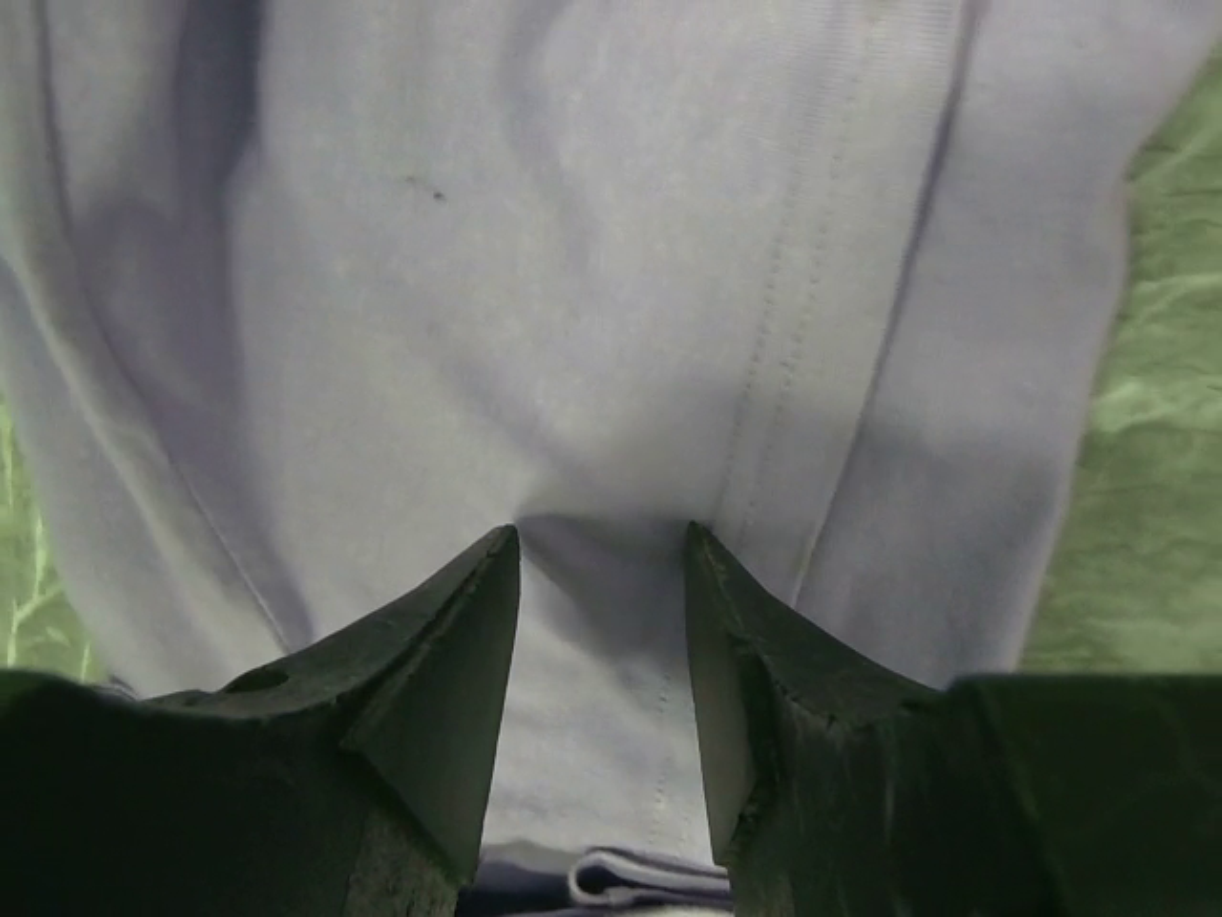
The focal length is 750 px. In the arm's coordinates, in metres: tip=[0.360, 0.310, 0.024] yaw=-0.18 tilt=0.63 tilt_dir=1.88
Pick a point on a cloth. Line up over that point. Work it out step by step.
Cloth: at (375, 281)
Going straight down, the gripper lands at: (615, 529)
Gap right in the picture ≈ -0.052 m
Gap up in the picture ≈ 0.050 m
Picture right, in the arm's axes = (cos(yaw), sin(yaw)) = (cos(-0.18), sin(-0.18)) = (0.984, -0.179)
Picture up, in the arm's axes = (-sin(yaw), cos(yaw)) = (0.179, 0.984)
Move = gap right * picture right + gap up * picture up = -0.052 * (0.984, -0.179) + 0.050 * (0.179, 0.984) = (-0.042, 0.059) m
New position = tip + move = (0.360, 0.310) + (-0.042, 0.059) = (0.318, 0.369) m
Distance to move = sqrt((-0.042)^2 + 0.059^2) = 0.072 m
Lined up already (within 0.02 m)? 0.072 >= 0.02, so no
